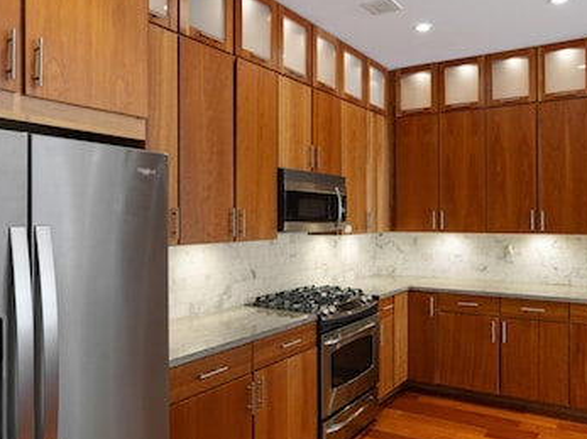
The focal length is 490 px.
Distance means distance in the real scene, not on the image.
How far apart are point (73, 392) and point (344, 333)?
1954 millimetres

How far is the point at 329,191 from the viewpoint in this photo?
3.57 metres

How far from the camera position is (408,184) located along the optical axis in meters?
4.53

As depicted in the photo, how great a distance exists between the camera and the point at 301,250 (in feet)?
13.1

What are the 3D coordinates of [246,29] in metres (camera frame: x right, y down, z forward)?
(-0.26, -1.13, 2.99)

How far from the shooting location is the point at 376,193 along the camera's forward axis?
172 inches

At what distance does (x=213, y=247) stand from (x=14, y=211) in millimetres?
1834

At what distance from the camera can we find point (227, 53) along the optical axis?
2.86m

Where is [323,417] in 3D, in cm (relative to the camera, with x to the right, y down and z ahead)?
(21, 125, 309)

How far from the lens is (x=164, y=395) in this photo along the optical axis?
186cm

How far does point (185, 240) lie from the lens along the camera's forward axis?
2.59 metres

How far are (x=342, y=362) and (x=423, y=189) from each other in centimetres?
192

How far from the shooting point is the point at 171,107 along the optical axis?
2.53 m

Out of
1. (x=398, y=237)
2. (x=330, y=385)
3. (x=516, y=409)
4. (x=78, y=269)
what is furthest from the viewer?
(x=398, y=237)

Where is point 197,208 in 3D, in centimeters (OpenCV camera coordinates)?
(-48, -6, 265)

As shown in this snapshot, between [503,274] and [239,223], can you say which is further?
[503,274]

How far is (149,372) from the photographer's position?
70.7 inches

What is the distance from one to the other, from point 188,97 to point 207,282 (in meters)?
1.17

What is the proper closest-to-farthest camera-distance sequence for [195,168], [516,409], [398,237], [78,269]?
1. [78,269]
2. [195,168]
3. [516,409]
4. [398,237]

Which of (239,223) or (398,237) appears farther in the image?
(398,237)

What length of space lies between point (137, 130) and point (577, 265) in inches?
145

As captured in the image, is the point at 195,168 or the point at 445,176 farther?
the point at 445,176

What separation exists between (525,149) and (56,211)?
11.6 feet
